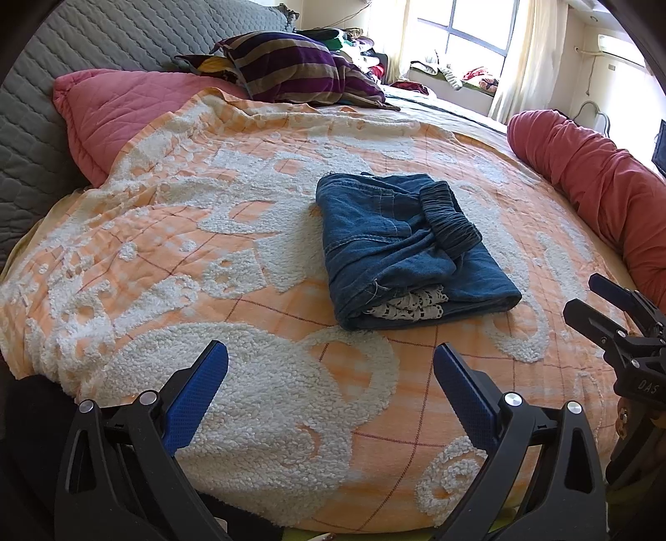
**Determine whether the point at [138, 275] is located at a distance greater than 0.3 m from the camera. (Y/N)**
N

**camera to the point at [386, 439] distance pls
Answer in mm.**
Around 134 mm

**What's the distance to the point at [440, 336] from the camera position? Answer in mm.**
Around 192 mm

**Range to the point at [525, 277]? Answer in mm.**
Around 259 mm

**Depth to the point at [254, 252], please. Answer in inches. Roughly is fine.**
Around 9 in

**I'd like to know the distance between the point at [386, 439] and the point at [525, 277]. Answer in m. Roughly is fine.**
Around 0.27 m

